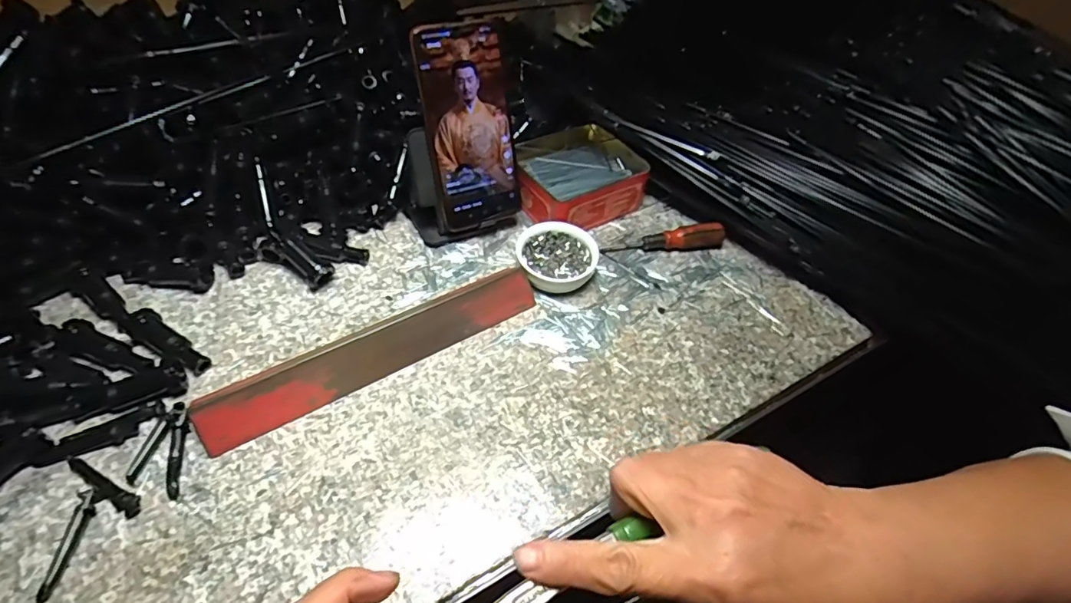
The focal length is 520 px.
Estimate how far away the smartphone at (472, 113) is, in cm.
45.5
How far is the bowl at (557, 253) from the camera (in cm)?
47.4
